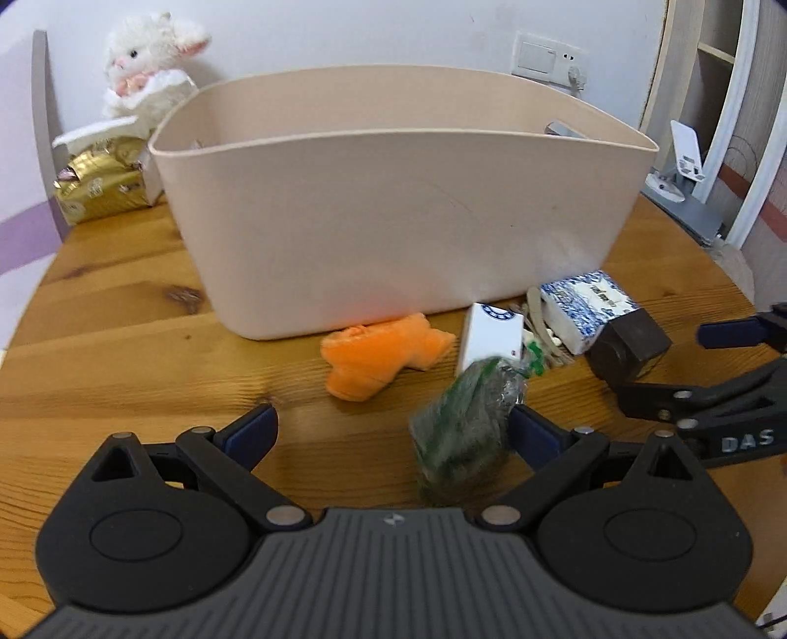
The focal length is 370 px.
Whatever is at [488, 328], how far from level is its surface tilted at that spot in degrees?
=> 1
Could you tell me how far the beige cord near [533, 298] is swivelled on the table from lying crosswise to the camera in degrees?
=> 66
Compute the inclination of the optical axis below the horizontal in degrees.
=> 47
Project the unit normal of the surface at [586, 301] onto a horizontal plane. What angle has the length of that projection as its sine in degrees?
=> 1
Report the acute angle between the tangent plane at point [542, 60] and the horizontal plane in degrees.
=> 89
